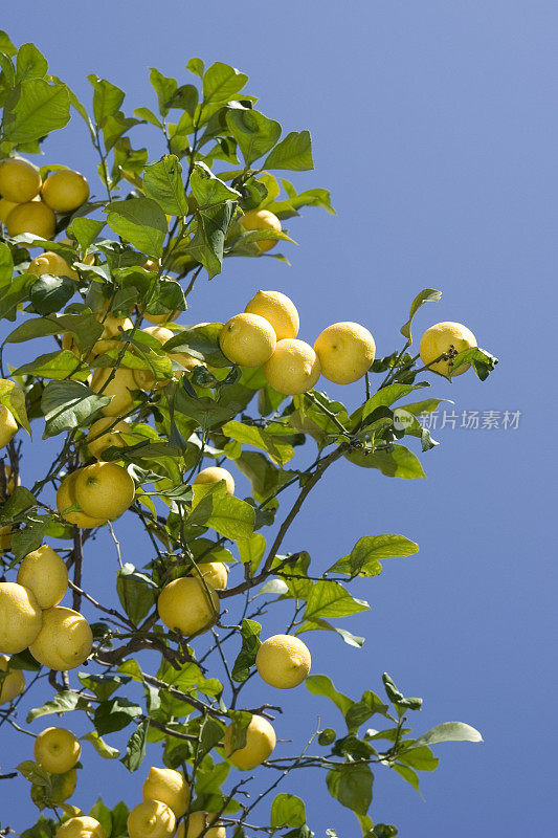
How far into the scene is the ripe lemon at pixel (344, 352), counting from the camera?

That's 1.404 metres.

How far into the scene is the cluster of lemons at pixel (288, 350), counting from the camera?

That's 1.370 metres.

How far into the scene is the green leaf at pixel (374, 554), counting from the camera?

That's 1.510 metres.

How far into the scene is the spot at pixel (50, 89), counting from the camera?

That's 1.475 metres.

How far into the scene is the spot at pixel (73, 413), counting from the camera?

That's 1.287 metres.

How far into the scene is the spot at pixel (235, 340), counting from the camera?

That's 1.344 metres.

